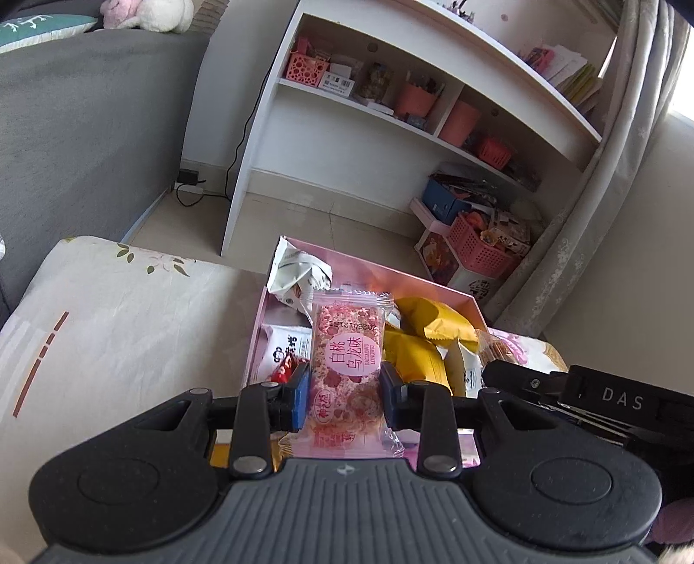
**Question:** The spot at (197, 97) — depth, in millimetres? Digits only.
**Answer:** 789

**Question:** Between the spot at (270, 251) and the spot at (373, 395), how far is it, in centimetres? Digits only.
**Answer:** 82.6

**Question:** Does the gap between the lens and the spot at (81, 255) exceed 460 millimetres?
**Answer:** Nope.

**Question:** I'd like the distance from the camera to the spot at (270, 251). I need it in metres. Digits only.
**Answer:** 0.910

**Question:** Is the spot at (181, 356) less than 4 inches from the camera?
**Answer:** Nope.

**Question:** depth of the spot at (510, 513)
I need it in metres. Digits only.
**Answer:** 0.041

